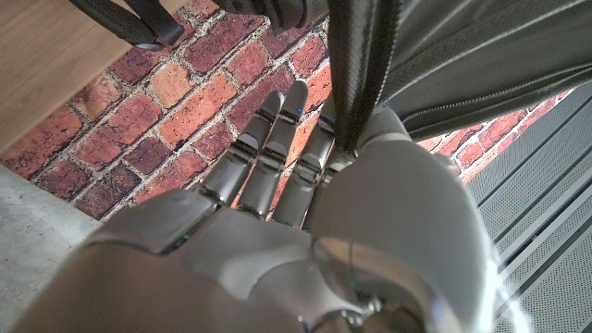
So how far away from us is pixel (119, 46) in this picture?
Estimated at 14.7 inches.
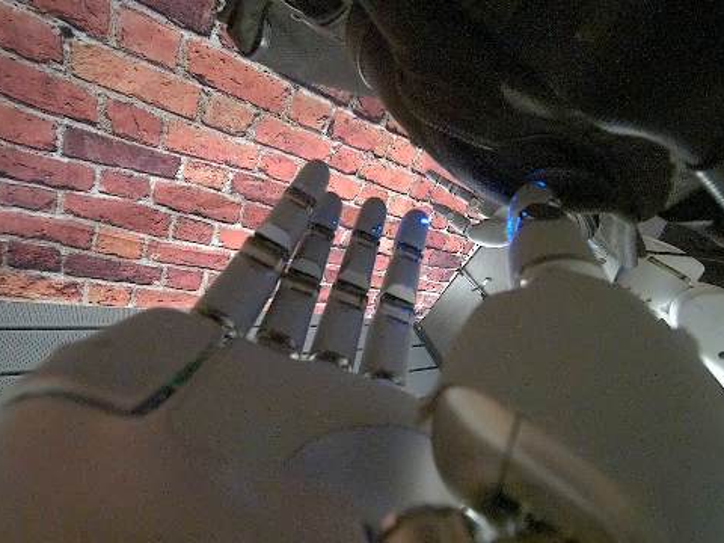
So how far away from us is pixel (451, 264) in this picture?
Estimated at 53.8 inches.
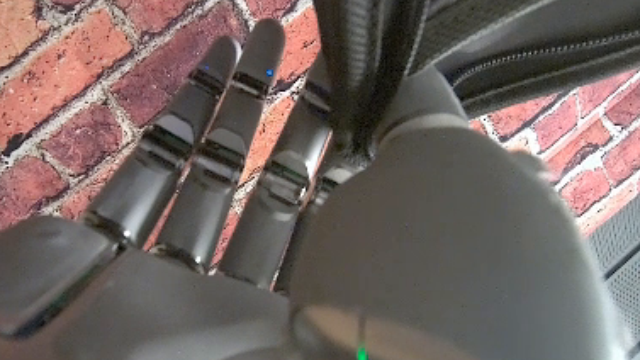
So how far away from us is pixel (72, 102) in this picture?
Estimated at 16.6 inches.
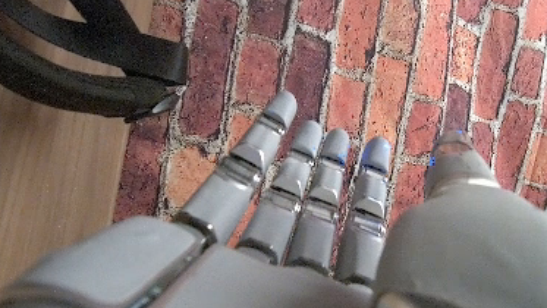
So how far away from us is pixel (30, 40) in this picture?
Estimated at 9.9 inches.
